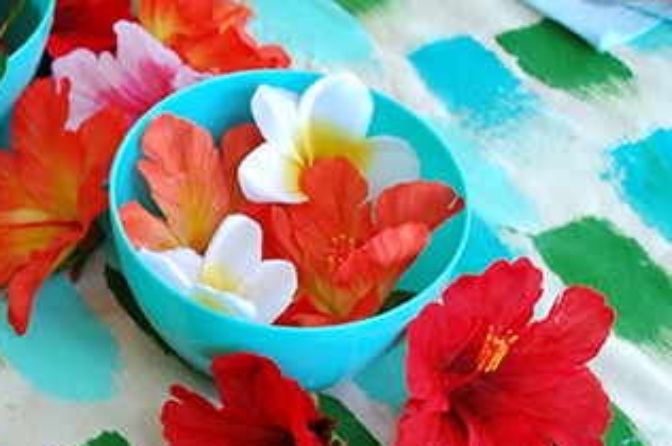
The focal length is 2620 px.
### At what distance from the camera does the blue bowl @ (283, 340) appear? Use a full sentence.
From the viewpoint of this photo, the blue bowl @ (283, 340) is 88.4 centimetres away.

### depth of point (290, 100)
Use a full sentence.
From the viewpoint of this photo, point (290, 100) is 93.5 centimetres away.

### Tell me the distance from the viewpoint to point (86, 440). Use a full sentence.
Looking through the camera, point (86, 440) is about 92.3 centimetres away.

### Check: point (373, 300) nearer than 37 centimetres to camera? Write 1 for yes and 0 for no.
0

